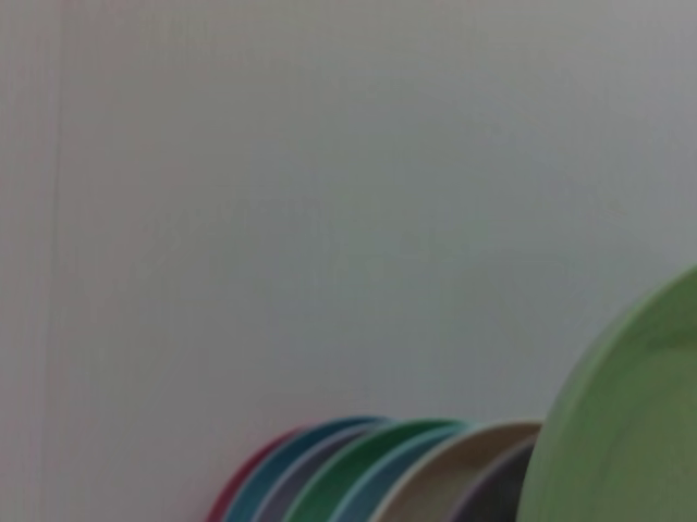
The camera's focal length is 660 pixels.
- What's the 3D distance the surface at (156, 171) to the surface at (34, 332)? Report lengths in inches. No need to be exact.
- 5 in
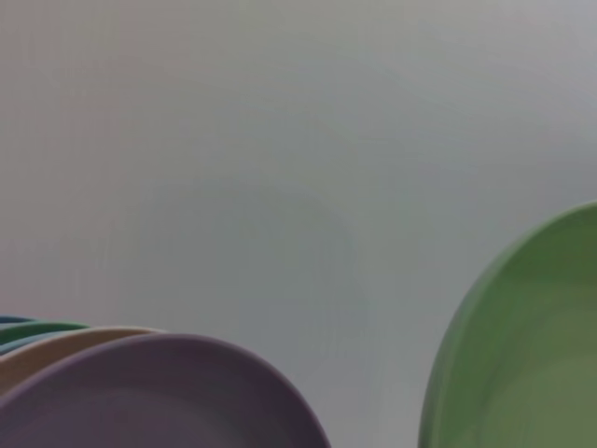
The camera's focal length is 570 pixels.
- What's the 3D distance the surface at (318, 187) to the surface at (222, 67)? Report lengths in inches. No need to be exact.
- 5 in
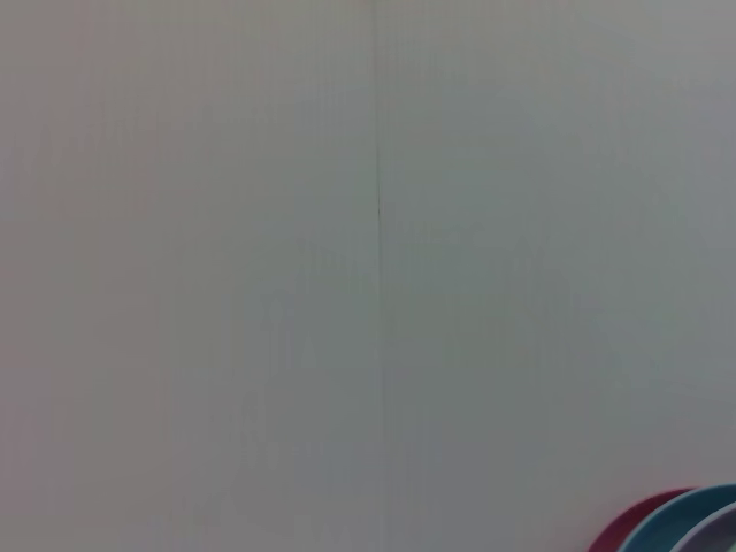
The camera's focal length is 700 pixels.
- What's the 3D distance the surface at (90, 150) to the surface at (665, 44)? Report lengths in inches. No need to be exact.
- 15 in
